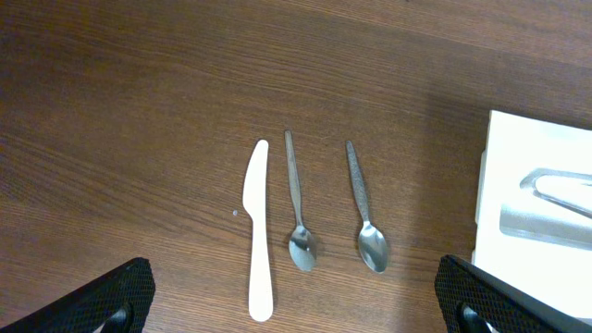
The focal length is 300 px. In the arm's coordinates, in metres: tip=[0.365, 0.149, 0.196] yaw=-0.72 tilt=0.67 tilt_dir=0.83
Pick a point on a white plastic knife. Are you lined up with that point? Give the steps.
White plastic knife: at (253, 191)
Going straight down, the gripper lands at: (291, 245)
Gap right in the picture ≈ -0.038 m
Gap up in the picture ≈ 0.053 m
Picture right, in the arm's axes = (cos(yaw), sin(yaw)) = (cos(-0.72), sin(-0.72)) = (0.752, -0.659)
Picture up, in the arm's axes = (-sin(yaw), cos(yaw)) = (0.659, 0.752)
Move = gap right · picture right + gap up · picture up = -0.038 · (0.752, -0.659) + 0.053 · (0.659, 0.752) = (0.006, 0.065) m
Target = tip + move = (0.365, 0.149) + (0.006, 0.065) = (0.371, 0.214) m
Distance to move = √(0.006² + 0.065²) = 0.065 m
Lined up (within 0.02 m)? 0.065 ≥ 0.02, so no
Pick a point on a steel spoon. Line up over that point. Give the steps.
Steel spoon: at (373, 245)
Going straight down, the gripper lands at: (291, 245)
Gap right in the picture ≈ 0.081 m
Gap up in the picture ≈ 0.000 m
Picture right, in the arm's axes = (cos(yaw), sin(yaw)) = (cos(-0.72), sin(-0.72)) = (0.752, -0.659)
Picture up, in the arm's axes = (-sin(yaw), cos(yaw)) = (0.659, 0.752)
Move = gap right · picture right + gap up · picture up = 0.081 · (0.752, -0.659) + 0.000 · (0.659, 0.752) = (0.061, -0.053) m
Target = tip + move = (0.365, 0.149) + (0.061, -0.053) = (0.426, 0.096) m
Distance to move = √(0.061² + (-0.053)²) = 0.081 m
Lined up to begin with (within 0.02 m)? 0.081 ≥ 0.02, so no
